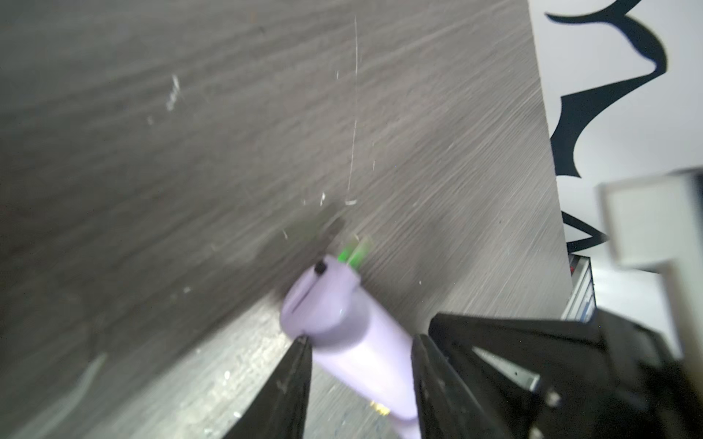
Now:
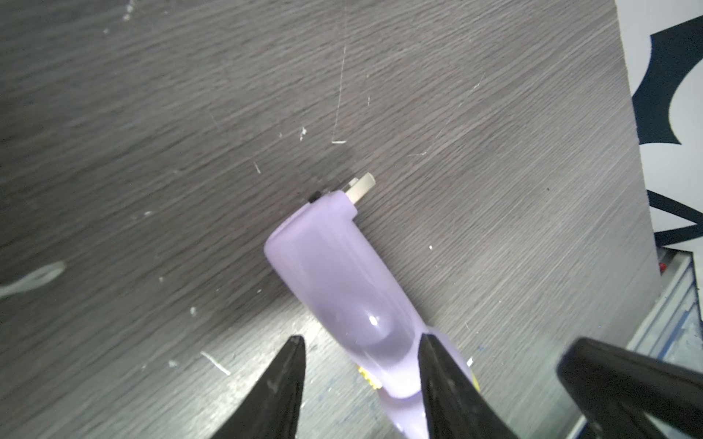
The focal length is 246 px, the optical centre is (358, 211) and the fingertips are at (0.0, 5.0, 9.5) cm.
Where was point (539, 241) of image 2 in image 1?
[495, 264]
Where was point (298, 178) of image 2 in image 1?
[319, 238]
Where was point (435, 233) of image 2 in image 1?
[423, 270]
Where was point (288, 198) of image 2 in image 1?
[310, 257]
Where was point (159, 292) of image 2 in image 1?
[196, 364]
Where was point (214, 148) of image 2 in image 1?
[248, 220]
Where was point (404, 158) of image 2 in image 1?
[400, 210]
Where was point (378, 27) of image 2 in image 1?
[381, 103]
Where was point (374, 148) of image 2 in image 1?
[378, 204]
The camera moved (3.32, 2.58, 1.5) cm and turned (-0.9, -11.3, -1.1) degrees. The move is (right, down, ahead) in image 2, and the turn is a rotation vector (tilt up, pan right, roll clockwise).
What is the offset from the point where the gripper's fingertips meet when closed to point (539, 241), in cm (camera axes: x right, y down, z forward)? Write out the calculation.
In image 1: (495, 264)
Lens distortion: small, but non-square pixels can throw off triangulation
Estimated depth ≈ 19.4 cm
Right of the camera = (x − centre x) × depth / focal length = (539 − 358) × 19.4 / 246 = 14.3 cm
Down from the camera = (y − centre y) × depth / focal length = (241 − 211) × 19.4 / 246 = 2.4 cm
From the fingertips = (right, down, depth) − fingertips = (14.3, 2.4, 19.4) − (0.0, 5.0, 9.5) = (14.3, -2.6, 9.9) cm
Between the fingers? no
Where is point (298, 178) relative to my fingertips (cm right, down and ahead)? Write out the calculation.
In image 1: (319, 238)
Lens distortion: small
With the camera's turn undone = (319, 238) rotated by (0.9, 11.3, 1.1) degrees = (367, 234)
Shift in x = 367 − 298 = 69 px
Pixels from centre = 367 − 358 = 9 px
Depth = (focal length × move right − pixels from centre × move ahead) / shift = (246 × 3.32 − 9 × 1.5) / 69 = (816.72 − 13.5) / 69 = 803.22 / 69 = 11.6 cm
Right of the camera ≈ -2.8 cm
Down from the camera ≈ -1.4 cm
From the fingertips = (right, down, depth) − fingertips = (-2.8, -1.4, 11.6) − (0.0, 5.0, 9.5) = (-2.8, -6.4, 2.1) cm
Between the fingers? no
